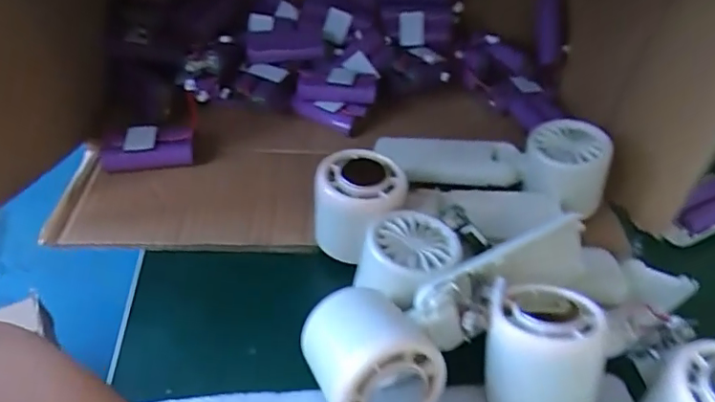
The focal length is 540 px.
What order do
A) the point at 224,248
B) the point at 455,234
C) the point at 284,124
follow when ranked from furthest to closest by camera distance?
the point at 284,124 > the point at 224,248 > the point at 455,234

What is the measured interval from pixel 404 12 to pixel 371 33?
35mm

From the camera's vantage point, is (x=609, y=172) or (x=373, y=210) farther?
(x=609, y=172)

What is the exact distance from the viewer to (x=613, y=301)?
332 mm

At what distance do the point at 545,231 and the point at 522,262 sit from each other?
0.069 ft

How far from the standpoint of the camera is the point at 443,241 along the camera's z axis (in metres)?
0.305

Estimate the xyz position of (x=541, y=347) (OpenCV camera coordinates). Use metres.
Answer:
(0.084, 0.067, 0.243)

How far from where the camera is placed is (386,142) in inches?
16.27

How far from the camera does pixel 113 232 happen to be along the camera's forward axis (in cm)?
35.3

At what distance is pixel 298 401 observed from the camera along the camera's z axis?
10.87 inches

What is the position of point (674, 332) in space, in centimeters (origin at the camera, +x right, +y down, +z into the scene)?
(16.8, 7.0, 28.4)

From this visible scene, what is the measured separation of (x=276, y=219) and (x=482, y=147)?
0.519 feet

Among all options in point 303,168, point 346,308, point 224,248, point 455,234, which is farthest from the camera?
point 303,168

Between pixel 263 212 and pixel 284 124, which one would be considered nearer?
pixel 263 212

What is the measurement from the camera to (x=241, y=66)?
0.440 m

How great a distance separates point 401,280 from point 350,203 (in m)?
0.059

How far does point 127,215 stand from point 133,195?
22 millimetres

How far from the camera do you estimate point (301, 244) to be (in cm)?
35.9

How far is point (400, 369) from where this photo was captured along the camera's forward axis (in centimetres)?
24.2

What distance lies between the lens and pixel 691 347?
26.5 centimetres

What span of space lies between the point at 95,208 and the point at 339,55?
23.6 centimetres

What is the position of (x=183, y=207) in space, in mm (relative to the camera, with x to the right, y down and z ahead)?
(-124, 4, 381)
